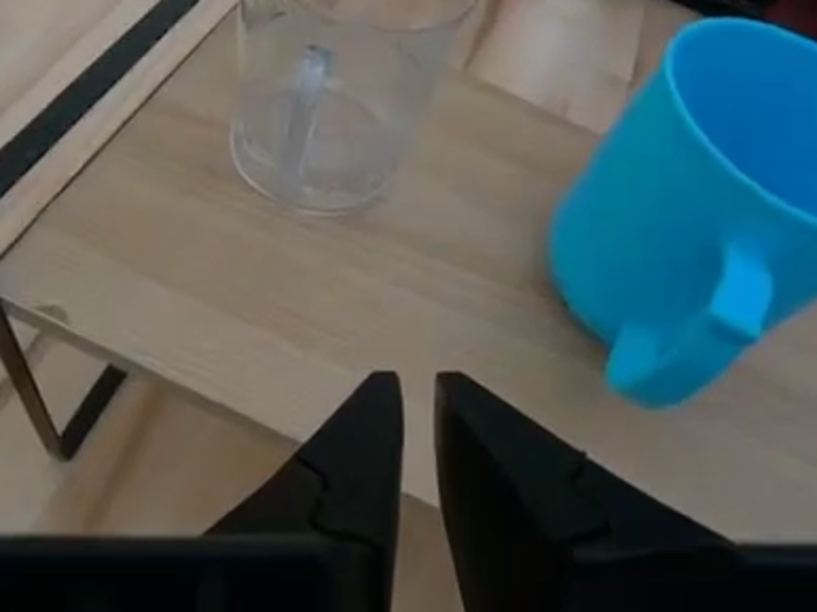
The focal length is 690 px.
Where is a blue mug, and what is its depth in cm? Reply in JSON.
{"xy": [737, 134], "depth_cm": 24.6}
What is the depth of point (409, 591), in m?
0.342
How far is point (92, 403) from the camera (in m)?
0.354
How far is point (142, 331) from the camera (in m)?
0.221
